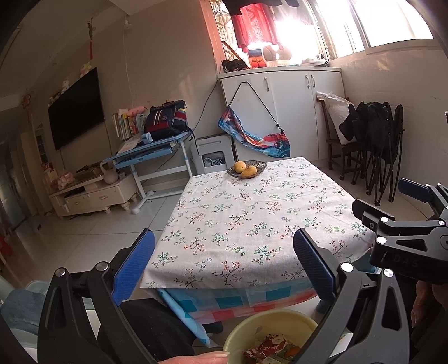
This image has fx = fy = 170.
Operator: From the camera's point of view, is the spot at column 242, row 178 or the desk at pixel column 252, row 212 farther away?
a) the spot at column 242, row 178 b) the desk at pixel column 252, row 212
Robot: a) the spot at column 242, row 178
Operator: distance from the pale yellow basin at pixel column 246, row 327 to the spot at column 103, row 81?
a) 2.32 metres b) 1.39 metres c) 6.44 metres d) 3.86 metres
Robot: a) 2.32 metres
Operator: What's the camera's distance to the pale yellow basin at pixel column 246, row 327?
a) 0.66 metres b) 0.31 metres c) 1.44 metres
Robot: b) 0.31 metres
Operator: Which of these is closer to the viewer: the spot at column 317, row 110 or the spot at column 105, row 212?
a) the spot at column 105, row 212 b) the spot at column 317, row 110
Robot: b) the spot at column 317, row 110
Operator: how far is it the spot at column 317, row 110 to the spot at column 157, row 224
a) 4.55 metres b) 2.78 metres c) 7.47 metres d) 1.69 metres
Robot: d) 1.69 metres
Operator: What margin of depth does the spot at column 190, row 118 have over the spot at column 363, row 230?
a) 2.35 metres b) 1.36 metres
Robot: b) 1.36 metres
